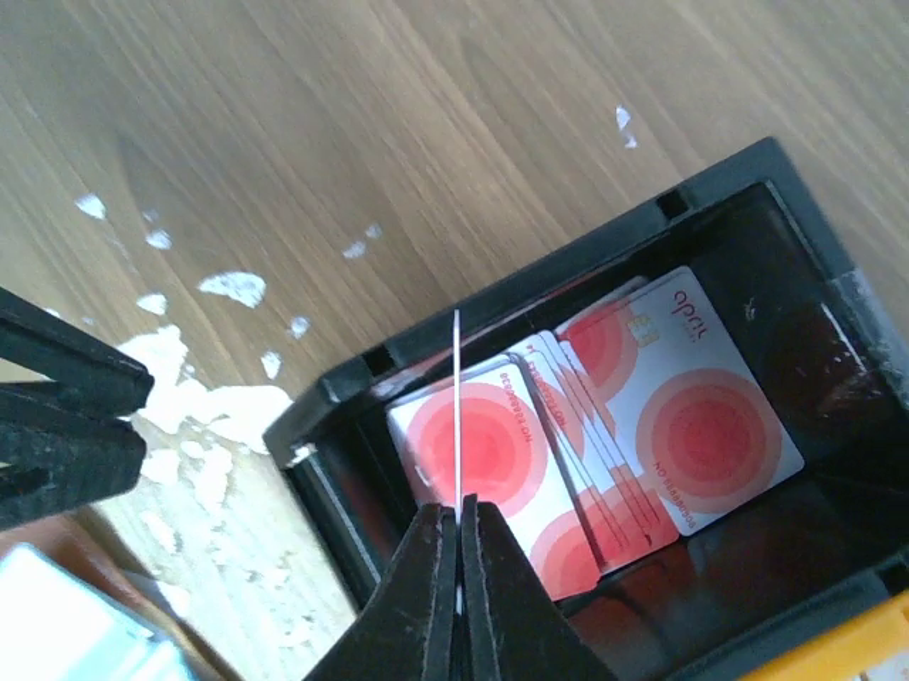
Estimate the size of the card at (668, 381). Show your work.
Real span ≈ 8.7 cm
Opposite edges: (621, 303), (741, 504)
Apparent span = √((741 − 621)² + (504 − 303)²) = 234 px
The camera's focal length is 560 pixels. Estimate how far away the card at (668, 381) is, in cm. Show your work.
Depth = focal length × real span / apparent span = 560 × 8.7 / 234 = 20.8 cm
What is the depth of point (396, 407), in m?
0.213
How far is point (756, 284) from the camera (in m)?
0.176
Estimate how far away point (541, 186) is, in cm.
23.0
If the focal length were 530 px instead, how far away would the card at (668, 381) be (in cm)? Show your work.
Depth = focal length × real span / apparent span = 530 × 8.7 / 234 = 19.7 cm
